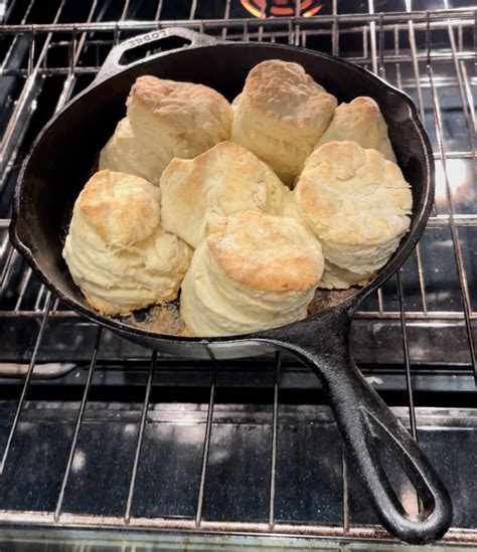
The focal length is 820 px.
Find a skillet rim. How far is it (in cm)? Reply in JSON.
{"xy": [272, 331], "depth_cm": 44.6}
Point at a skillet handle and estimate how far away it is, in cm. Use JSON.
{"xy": [369, 428], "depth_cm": 41.8}
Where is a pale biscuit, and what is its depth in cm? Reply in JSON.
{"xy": [353, 209], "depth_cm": 49.4}
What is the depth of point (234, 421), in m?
0.585
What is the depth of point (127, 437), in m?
0.585
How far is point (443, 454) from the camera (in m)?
0.557
